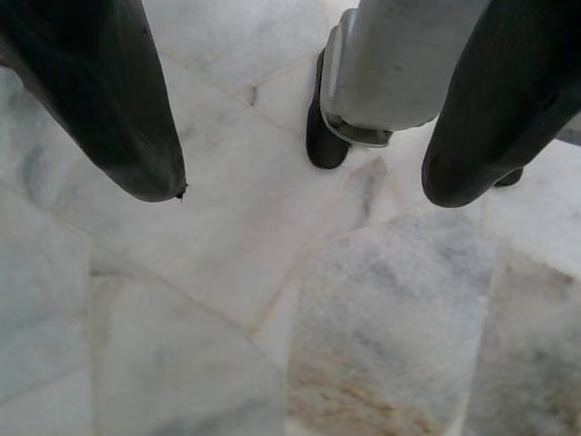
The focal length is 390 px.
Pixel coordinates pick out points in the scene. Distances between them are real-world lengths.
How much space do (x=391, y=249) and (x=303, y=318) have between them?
18.7 centimetres

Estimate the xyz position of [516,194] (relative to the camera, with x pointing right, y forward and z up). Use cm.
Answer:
(37.7, 63.3, 3.8)

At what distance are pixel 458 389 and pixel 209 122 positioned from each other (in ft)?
2.004

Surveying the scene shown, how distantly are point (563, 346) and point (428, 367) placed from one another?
232 mm

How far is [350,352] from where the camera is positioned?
0.643 metres

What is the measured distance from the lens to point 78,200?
0.646m

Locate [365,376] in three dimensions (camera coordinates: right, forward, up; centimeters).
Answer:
(12.6, 64.3, -26.8)

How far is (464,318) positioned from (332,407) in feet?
0.880

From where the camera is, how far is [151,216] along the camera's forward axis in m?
0.644

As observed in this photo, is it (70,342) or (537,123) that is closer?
(537,123)

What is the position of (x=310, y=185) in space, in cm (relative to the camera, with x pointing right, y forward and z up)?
(3.4, 63.6, 5.1)

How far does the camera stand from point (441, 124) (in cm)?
9.4

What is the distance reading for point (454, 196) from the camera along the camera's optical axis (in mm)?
97

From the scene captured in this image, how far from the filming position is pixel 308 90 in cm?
63.4

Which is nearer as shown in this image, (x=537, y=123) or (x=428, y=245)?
(x=537, y=123)

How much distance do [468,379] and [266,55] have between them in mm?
637

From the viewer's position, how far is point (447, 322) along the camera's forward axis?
25.19 inches

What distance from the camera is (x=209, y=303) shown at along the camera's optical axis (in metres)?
0.643

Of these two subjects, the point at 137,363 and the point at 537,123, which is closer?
the point at 537,123

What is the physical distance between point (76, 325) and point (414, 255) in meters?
0.579

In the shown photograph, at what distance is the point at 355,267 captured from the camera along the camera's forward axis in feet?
2.097
